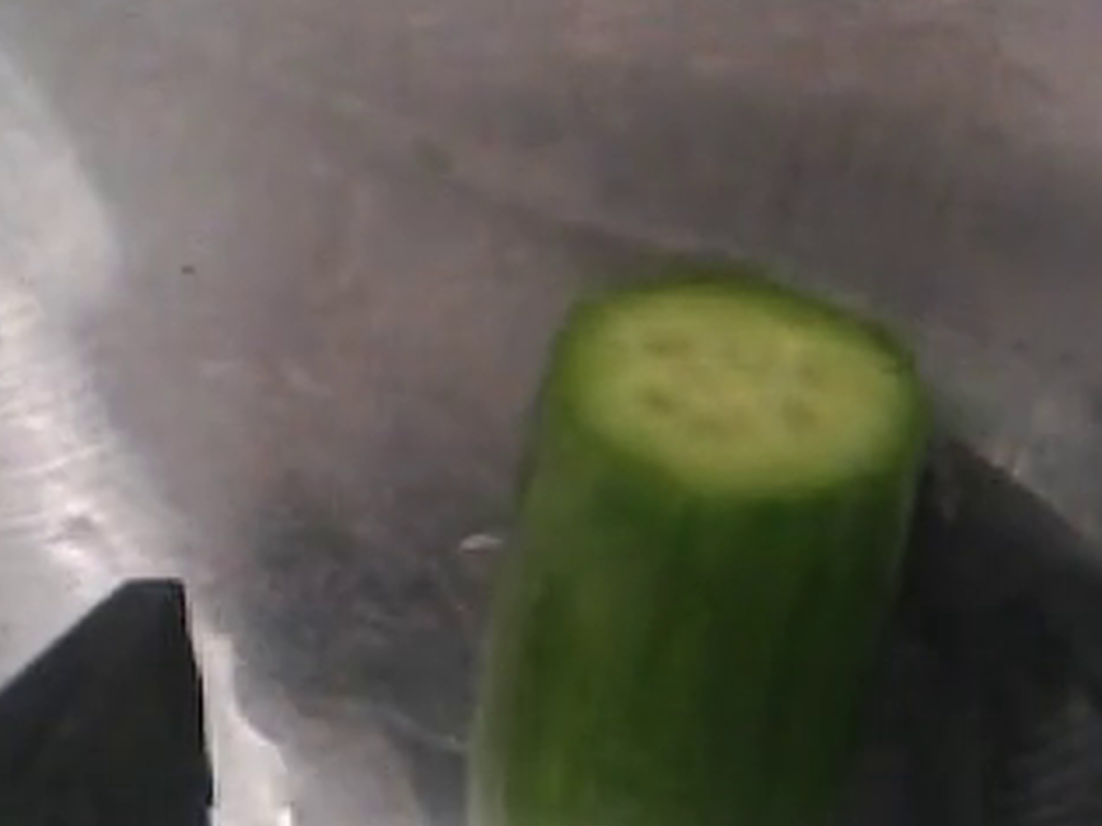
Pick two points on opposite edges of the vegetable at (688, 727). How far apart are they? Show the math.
Real size ≈ 2.3 cm
Endpoints: (481, 680), (849, 765)
Apparent size = √((849 − 481)² + (765 − 680)²) = 378 px
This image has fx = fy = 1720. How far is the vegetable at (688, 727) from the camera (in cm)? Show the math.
Depth = focal length × real size / apparent size = 1720 × 2.3 / 378 = 10.5 cm
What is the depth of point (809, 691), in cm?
10.3
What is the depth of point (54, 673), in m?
0.10
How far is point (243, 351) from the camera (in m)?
0.13
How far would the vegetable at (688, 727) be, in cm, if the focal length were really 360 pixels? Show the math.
Depth = focal length × real size / apparent size = 360 × 2.3 / 378 = 2.2 cm
